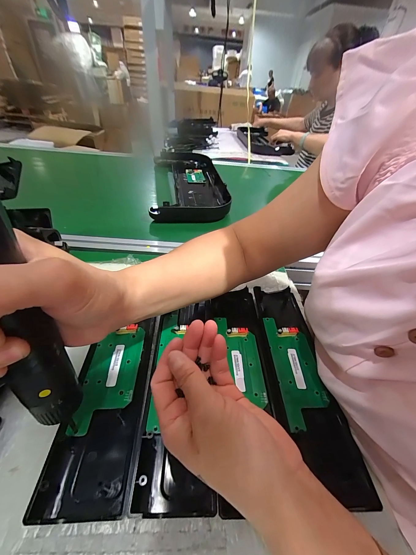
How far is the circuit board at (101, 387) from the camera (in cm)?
24.9
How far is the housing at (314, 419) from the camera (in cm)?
27.8
